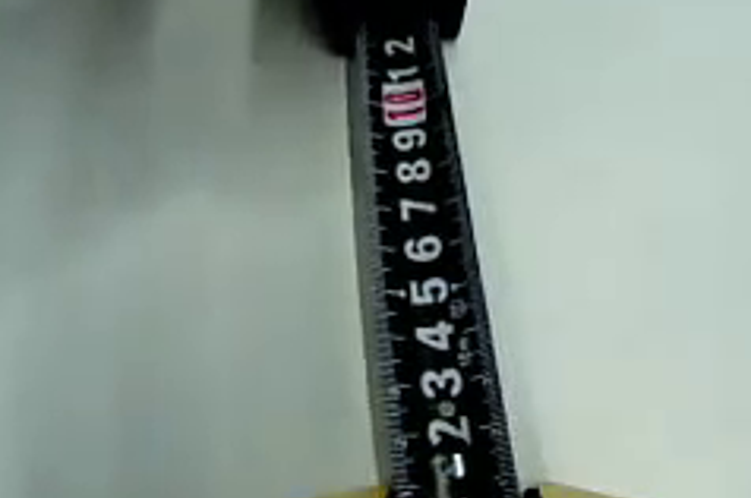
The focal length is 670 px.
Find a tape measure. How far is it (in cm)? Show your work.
Position in the image: (433, 376)
Edge pixels: (364, 292), (476, 272)
Apparent span = sqrt((476 - 364)**2 + (292 - 272)**2) = 114 px
Physical span ~ 2.3 cm
Distance from the camera = focal length * physical span / apparent span = 670 * 2.3 / 114 = 13.5 cm
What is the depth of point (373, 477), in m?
0.128
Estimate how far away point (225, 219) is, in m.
0.163
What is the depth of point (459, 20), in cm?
18.0
